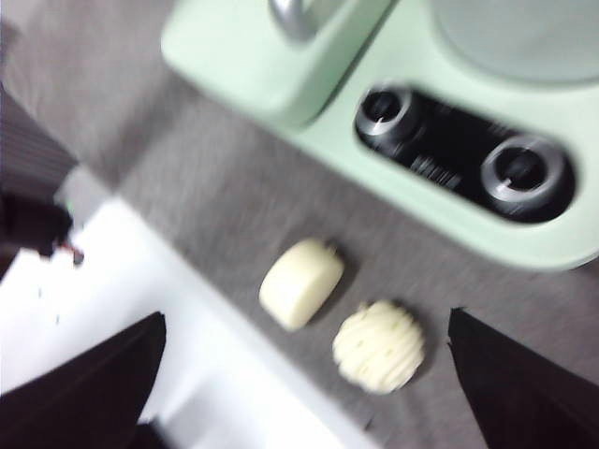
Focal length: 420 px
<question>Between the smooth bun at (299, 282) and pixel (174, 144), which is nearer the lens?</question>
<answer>the smooth bun at (299, 282)</answer>
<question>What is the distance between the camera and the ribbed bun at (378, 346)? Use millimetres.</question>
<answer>263 millimetres</answer>
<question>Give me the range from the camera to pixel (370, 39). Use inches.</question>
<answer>11.3 inches</answer>
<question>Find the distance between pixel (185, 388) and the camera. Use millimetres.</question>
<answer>352 millimetres</answer>
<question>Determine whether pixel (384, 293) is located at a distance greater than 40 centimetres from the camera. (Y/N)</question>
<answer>N</answer>
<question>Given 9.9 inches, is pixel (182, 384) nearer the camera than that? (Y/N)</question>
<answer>N</answer>
